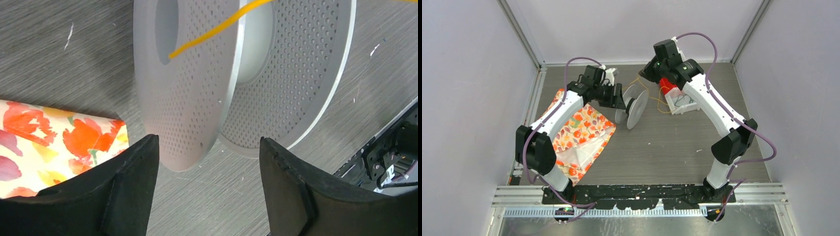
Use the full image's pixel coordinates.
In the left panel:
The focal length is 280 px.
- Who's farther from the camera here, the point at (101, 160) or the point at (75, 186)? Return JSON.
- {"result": "point at (101, 160)"}
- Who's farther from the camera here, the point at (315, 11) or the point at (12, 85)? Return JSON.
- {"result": "point at (12, 85)"}
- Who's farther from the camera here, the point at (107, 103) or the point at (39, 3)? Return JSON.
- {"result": "point at (107, 103)"}
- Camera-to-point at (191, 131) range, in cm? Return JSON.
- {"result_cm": 15.0}
